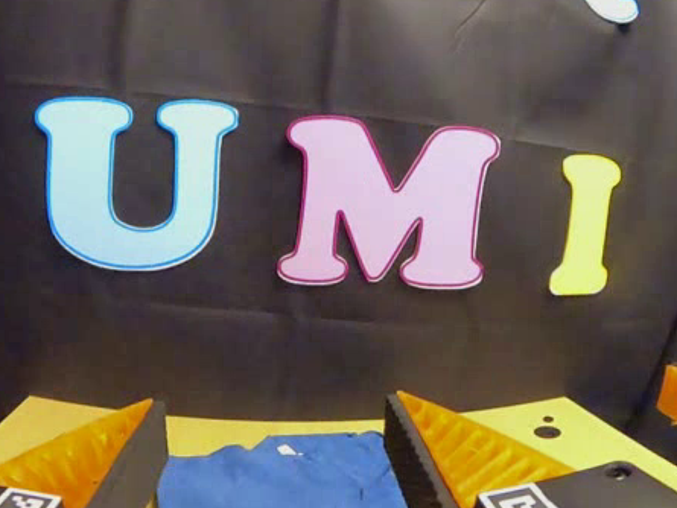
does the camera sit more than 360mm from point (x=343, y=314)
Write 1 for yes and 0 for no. 1
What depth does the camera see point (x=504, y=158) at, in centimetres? Somewhere near 78.7cm.
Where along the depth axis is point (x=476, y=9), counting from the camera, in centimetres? I'd estimate 73.4cm.
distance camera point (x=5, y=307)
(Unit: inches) 28.4in, roughly.
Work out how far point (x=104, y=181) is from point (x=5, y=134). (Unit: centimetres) Close to 20.7cm.
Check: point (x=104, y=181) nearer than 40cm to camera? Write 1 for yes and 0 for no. 0
